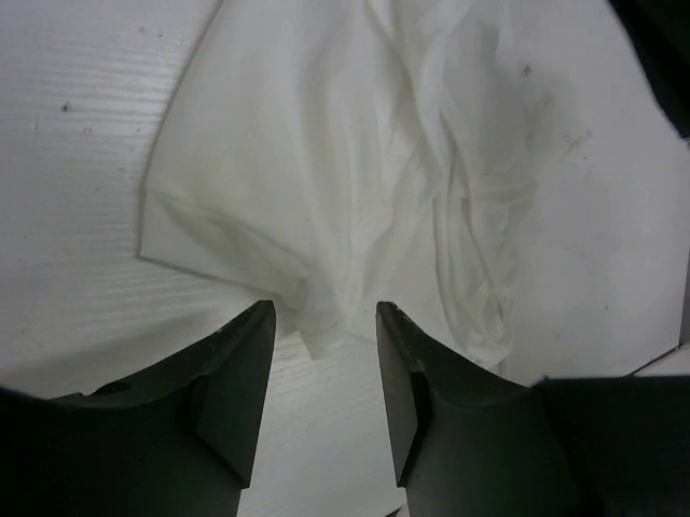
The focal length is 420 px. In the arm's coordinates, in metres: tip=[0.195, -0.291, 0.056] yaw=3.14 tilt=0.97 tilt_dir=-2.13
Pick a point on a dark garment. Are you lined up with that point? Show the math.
Dark garment: at (658, 24)
Going straight down, the gripper lands at: (264, 294)
Error right in the picture ≈ 0.127 m
Error up in the picture ≈ 0.110 m
Picture right, in the arm's axes = (cos(yaw), sin(yaw)) = (cos(3.14), sin(3.14)) = (-1.000, 0.002)
Picture up, in the arm's axes = (-sin(yaw), cos(yaw)) = (-0.002, -1.000)
Move = error right · picture right + error up · picture up = 0.127 · (-1.000, 0.002) + 0.110 · (-0.002, -1.000) = (-0.127, -0.110) m
Goal = tip + move = (0.195, -0.291) + (-0.127, -0.110) = (0.068, -0.401) m
Distance to move = √((-0.127)² + (-0.110)²) = 0.168 m
Lined up (within 0.02 m)? 0.168 ≥ 0.02, so no
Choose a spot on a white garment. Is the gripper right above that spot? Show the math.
White garment: at (329, 119)
Going straight down, the gripper lands at: (264, 294)
Error right in the picture ≈ 0.033 m
Error up in the picture ≈ 0.079 m
Picture right, in the arm's axes = (cos(yaw), sin(yaw)) = (cos(3.14), sin(3.14)) = (-1.000, 0.002)
Picture up, in the arm's axes = (-sin(yaw), cos(yaw)) = (-0.002, -1.000)
Move = error right · picture right + error up · picture up = 0.033 · (-1.000, 0.002) + 0.079 · (-0.002, -1.000) = (-0.033, -0.079) m
Goal = tip + move = (0.195, -0.291) + (-0.033, -0.079) = (0.162, -0.370) m
Distance to move = √((-0.033)² + (-0.079)²) = 0.086 m
Lined up (within 0.02 m)? 0.086 ≥ 0.02, so no
